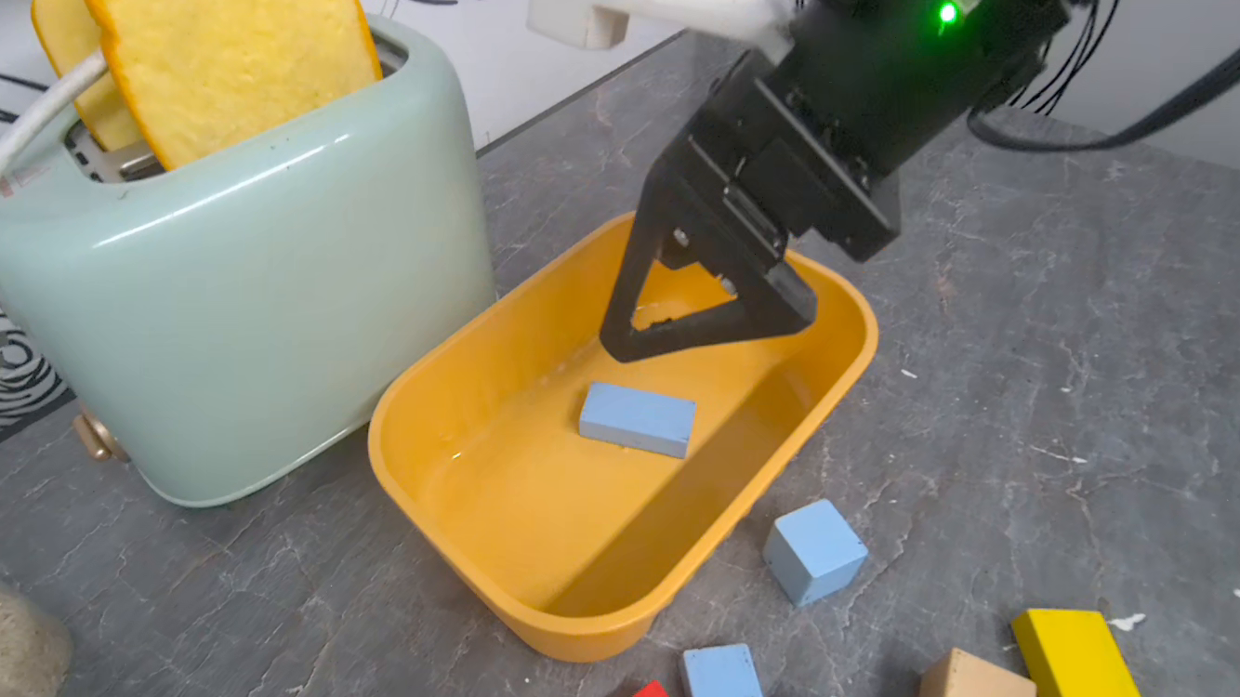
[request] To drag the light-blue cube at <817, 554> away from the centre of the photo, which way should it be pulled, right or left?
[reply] Right
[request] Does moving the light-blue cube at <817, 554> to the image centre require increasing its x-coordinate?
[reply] No
